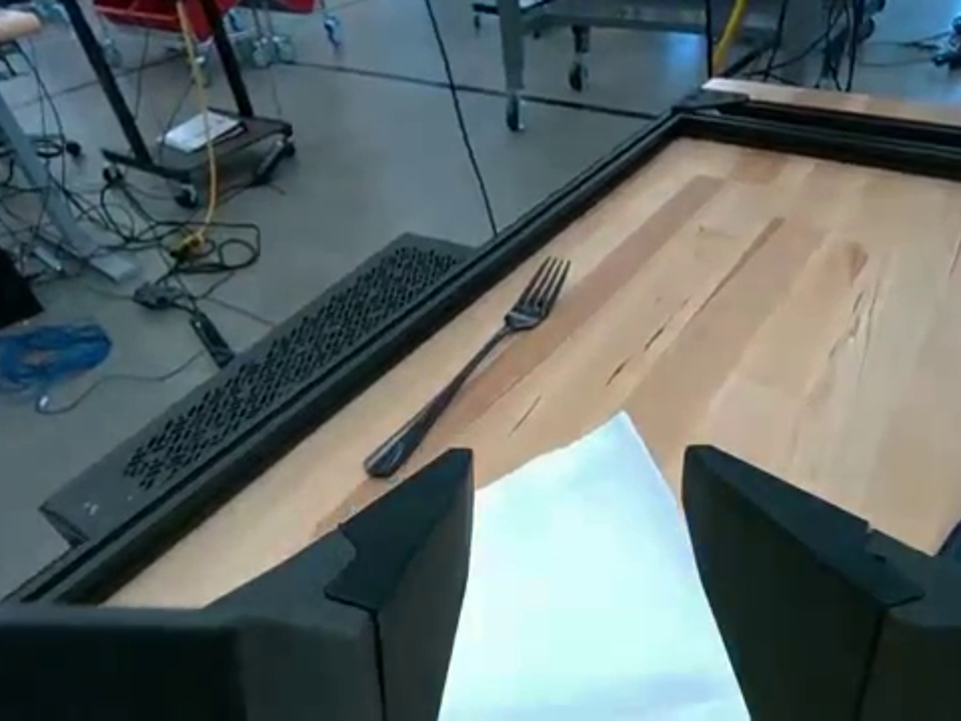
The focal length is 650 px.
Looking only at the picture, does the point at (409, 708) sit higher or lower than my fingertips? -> lower
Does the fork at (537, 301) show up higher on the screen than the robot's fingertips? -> yes
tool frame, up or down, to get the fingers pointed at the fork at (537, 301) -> down
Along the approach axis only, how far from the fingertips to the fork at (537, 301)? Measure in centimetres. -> 34.4
